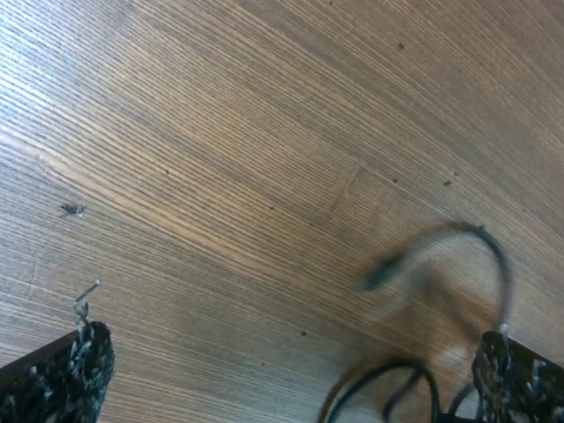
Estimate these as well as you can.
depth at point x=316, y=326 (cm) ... 26.9
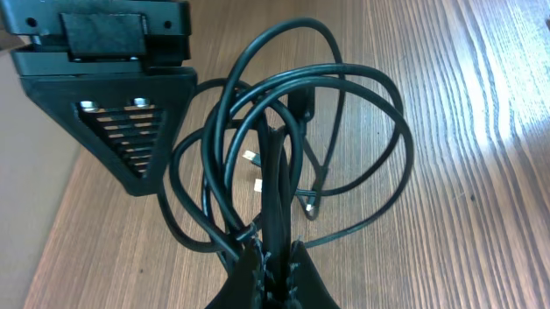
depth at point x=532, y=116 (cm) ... 32.4
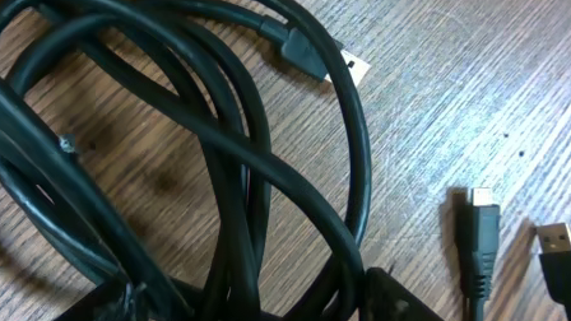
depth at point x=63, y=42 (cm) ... 10.8
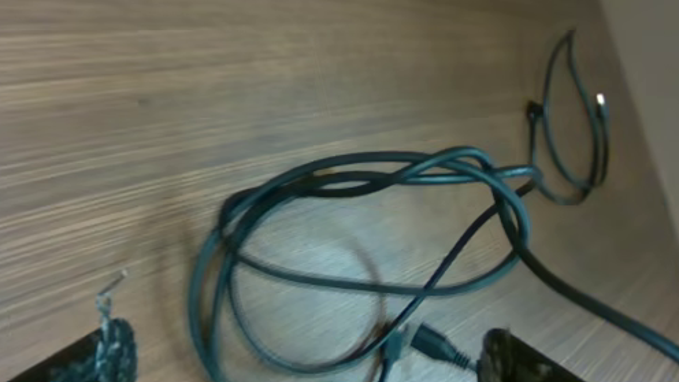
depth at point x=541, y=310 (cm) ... 45.4
